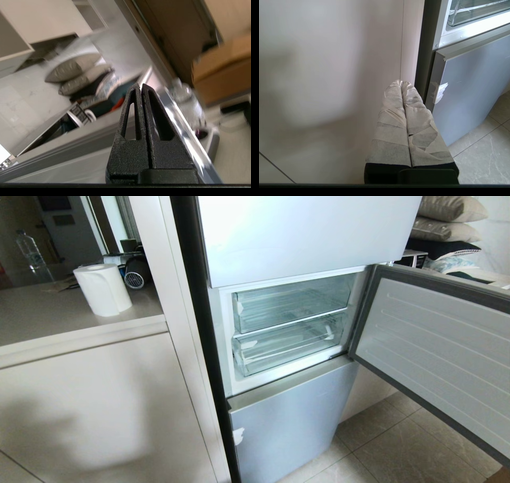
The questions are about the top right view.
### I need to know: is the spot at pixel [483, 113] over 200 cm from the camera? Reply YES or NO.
NO.

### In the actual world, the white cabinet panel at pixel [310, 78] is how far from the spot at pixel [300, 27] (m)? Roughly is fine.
Around 0.12 m.

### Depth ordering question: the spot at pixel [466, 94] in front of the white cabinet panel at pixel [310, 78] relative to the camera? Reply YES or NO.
NO.

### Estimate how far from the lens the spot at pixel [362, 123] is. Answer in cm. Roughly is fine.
Around 61 cm.

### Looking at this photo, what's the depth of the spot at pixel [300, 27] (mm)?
Around 329 mm.

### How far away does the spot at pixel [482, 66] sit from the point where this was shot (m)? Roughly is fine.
Around 0.65 m.

